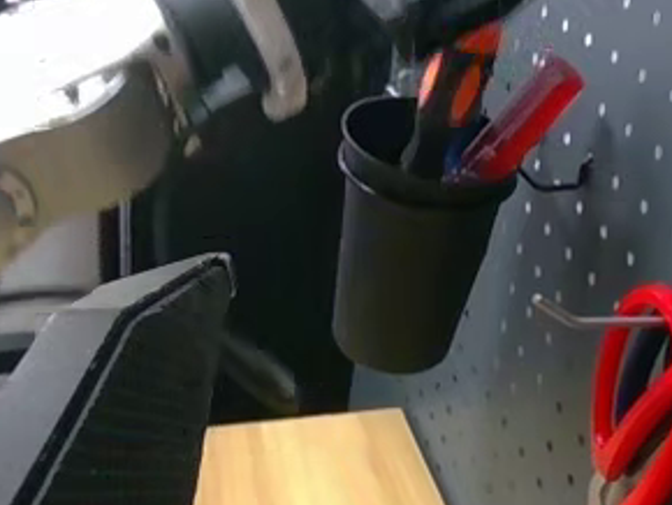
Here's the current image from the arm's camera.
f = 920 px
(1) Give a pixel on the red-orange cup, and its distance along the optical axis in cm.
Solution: No red-orange cup in view, so I can't say.
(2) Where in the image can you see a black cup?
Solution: (406, 253)
